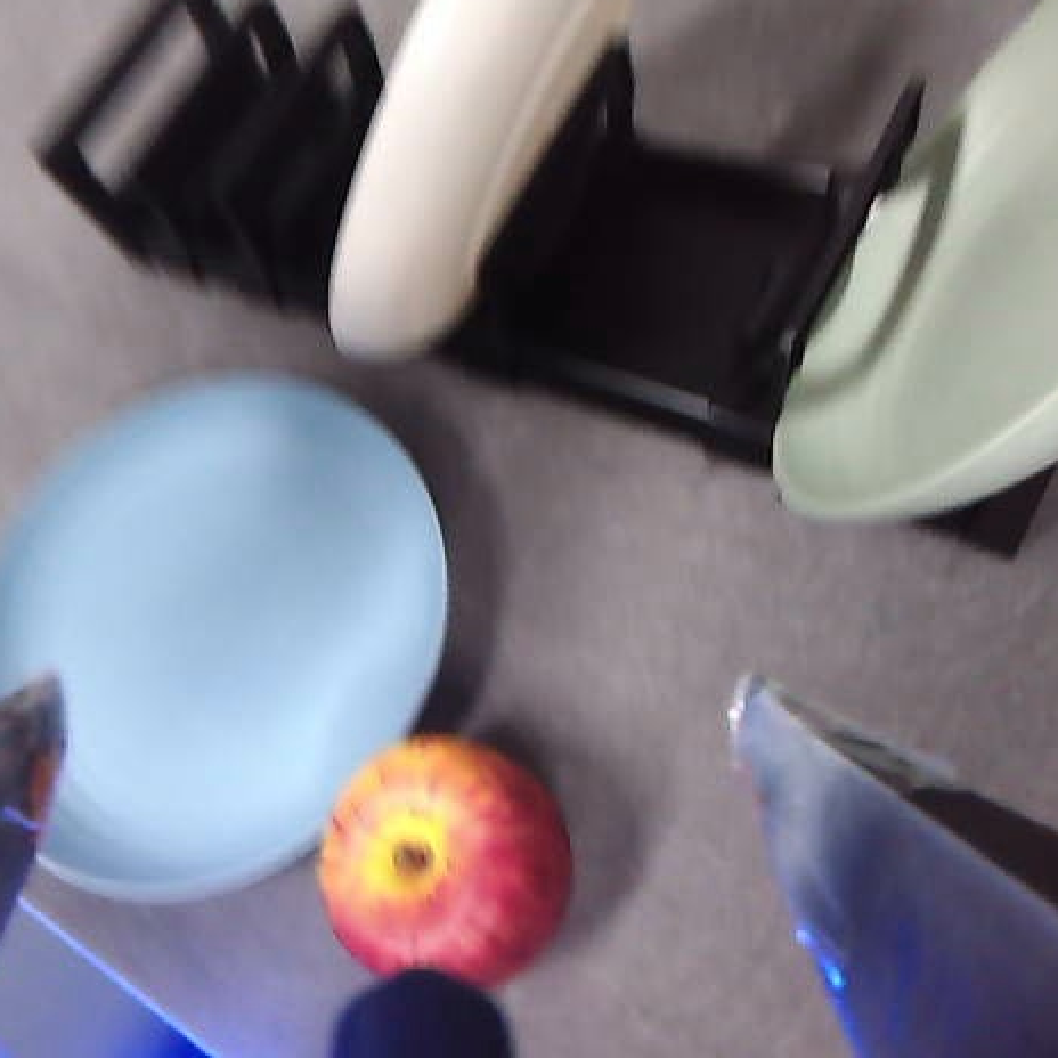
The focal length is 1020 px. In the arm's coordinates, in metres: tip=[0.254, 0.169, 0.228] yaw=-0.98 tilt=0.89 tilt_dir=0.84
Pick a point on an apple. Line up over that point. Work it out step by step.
Apple: pixel (445, 860)
Spot straight below the gripper: (602, 909)
Error right in the image ≈ -0.038 m
Error up in the image ≈ 0.008 m
Image right, in the arm's axes = (cos(yaw), sin(yaw)) = (cos(-0.98), sin(-0.98)) = (0.557, -0.830)
Image up, in the arm's axes = (-sin(yaw), cos(yaw)) = (0.830, 0.557)
Move = error right × image right + error up × image up = -0.038 × (0.557, -0.830) + 0.008 × (0.830, 0.557) = (-0.015, 0.036) m
Target = tip + move = (0.254, 0.169) + (-0.015, 0.036) = (0.239, 0.205) m
Distance to move = √((-0.015)² + 0.036²) = 0.039 m
Lined up before moving (within 0.02 m)? 0.039 ≥ 0.02, so no
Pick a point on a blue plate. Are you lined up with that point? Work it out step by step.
Blue plate: pixel (208, 625)
Spot straight below the gripper: (602, 909)
Error right in the image ≈ -0.144 m
Error up in the image ≈ 0.108 m
Image right, in the arm's axes = (cos(yaw), sin(yaw)) = (cos(-0.98), sin(-0.98)) = (0.557, -0.830)
Image up, in the arm's axes = (-sin(yaw), cos(yaw)) = (0.830, 0.557)
Move = error right × image right + error up × image up = -0.144 × (0.557, -0.830) + 0.108 × (0.830, 0.557) = (0.009, 0.180) m
Target = tip + move = (0.254, 0.169) + (0.009, 0.180) = (0.263, 0.349) m
Distance to move = √(0.009² + 0.180²) = 0.180 m
Lined up (within 0.02 m)? 0.180 ≥ 0.02, so no
